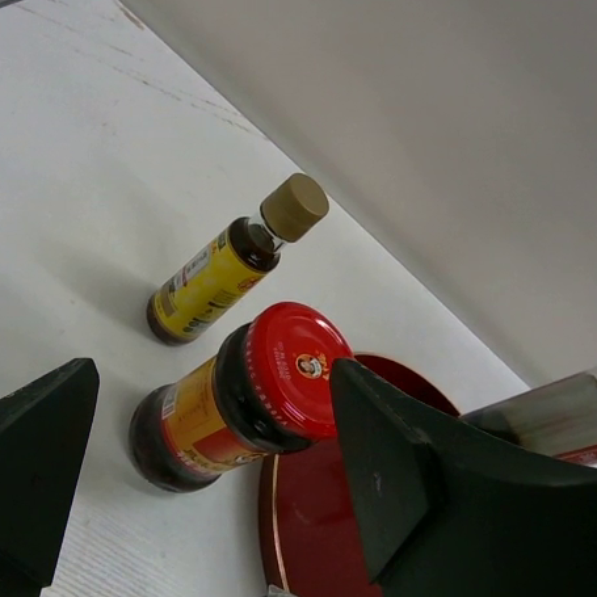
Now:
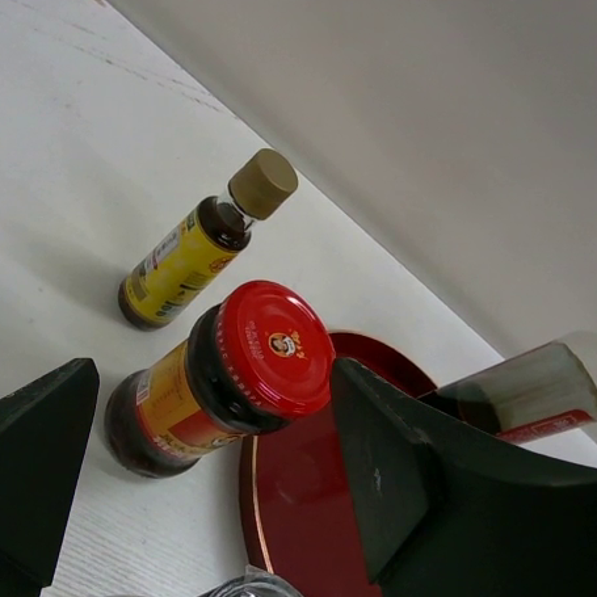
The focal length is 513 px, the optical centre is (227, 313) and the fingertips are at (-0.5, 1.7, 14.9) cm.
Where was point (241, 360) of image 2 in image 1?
[269, 380]
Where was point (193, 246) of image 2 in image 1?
[223, 265]
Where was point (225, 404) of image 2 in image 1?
[250, 422]
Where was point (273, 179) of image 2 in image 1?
[305, 203]
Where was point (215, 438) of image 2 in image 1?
[239, 456]
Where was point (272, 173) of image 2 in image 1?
[303, 198]
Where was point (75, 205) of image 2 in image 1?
[108, 221]
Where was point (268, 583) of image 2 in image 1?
out of view
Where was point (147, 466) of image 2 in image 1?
[169, 480]
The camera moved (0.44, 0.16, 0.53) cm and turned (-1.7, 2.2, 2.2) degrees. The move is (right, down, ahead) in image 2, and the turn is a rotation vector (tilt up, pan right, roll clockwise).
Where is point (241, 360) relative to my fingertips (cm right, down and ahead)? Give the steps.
Match in image 1: (269, 380)
Lens distortion: small
With the camera's turn undone = (269, 380) rotated by (1.7, -2.2, -2.2) degrees = (251, 363)
Disparity in x = 251 - 241 = 10 px
Pixels from centre = 251 - 227 = 24 px
Depth = (focal length * move right - pixels from centre * move ahead) / disparity = (513 * 0.44 - 24 * 0.53) / 10 = (225.72 - 12.72) / 10 = 213 / 10 = 21.3 cm
Right of the camera = (x - centre x) * depth / focal length = (241 - 227) * 21.3 / 513 = 0.6 cm
Down from the camera = (y - centre y) * depth / focal length = (360 - 313) * 21.3 / 513 = 2.0 cm
From the fingertips = (right, down, depth) - fingertips = (0.6, 2.0, 21.3) - (-0.5, 1.7, 14.9) = (1.1, 0.3, 6.4) cm
Would closing now pinch that exact spot? no
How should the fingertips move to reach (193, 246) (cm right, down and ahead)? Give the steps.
Match in image 1: (223, 265)
Lens distortion: small
With the camera's turn undone = (223, 265) rotated by (1.7, -2.2, -2.2) degrees = (201, 250)
Disparity in x = 201 - 193 = 8 px, too small to triangulate
Estimated depth ≈ 29.3 cm
Right of the camera = (x - centre x) * depth / focal length = (193 - 227) * 29.3 / 513 = -1.9 cm
Down from the camera = (y - centre y) * depth / focal length = (246 - 313) * 29.3 / 513 = -3.8 cm
From the fingertips = (right, down, depth) - fingertips = (-1.9, -3.8, 29.3) - (-0.5, 1.7, 14.9) = (-1.4, -5.5, 14.4) cm
Would closing now pinch that exact spot? no
